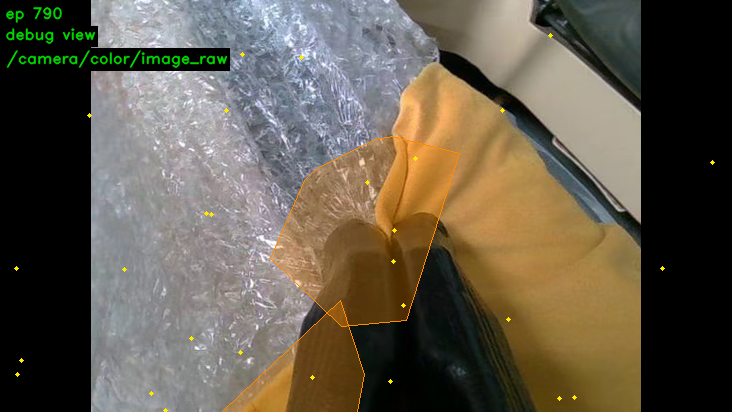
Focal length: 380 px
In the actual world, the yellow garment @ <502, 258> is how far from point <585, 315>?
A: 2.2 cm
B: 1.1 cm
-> A
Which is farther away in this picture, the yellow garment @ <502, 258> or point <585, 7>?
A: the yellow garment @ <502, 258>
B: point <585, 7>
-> B
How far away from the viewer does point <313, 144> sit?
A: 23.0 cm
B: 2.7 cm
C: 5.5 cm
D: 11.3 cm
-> D
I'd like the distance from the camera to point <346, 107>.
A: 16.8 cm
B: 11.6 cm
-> B
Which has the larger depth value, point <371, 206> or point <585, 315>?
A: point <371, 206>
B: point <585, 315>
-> A
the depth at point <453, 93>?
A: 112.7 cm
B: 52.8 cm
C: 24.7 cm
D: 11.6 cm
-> D
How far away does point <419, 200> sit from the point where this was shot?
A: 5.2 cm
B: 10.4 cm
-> B
